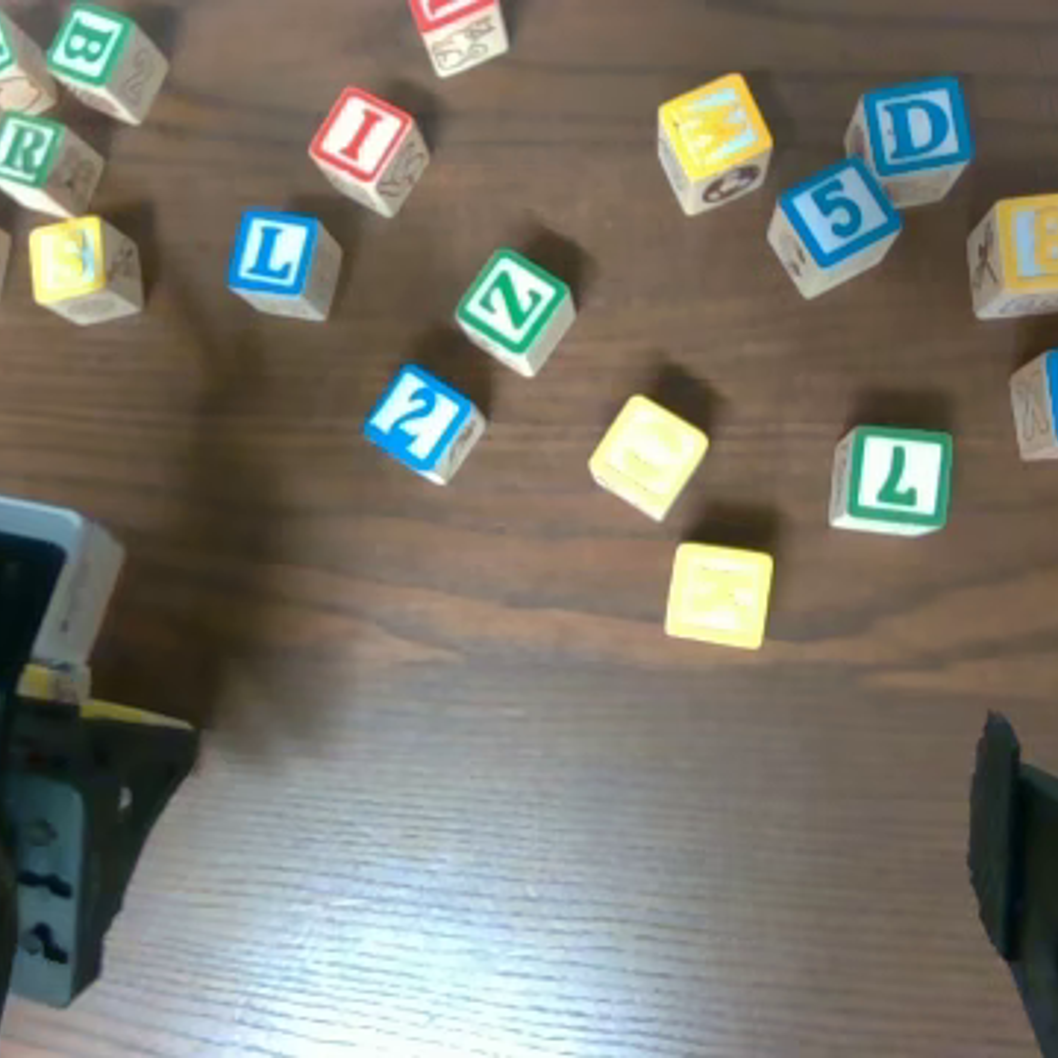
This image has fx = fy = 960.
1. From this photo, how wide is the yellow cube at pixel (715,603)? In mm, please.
Approximately 31 mm.
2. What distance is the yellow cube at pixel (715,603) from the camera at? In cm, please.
Approximately 30.7 cm.
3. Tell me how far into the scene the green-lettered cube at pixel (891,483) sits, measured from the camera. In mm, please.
Approximately 300 mm.
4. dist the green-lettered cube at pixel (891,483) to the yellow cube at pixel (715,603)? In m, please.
Approximately 0.067 m.
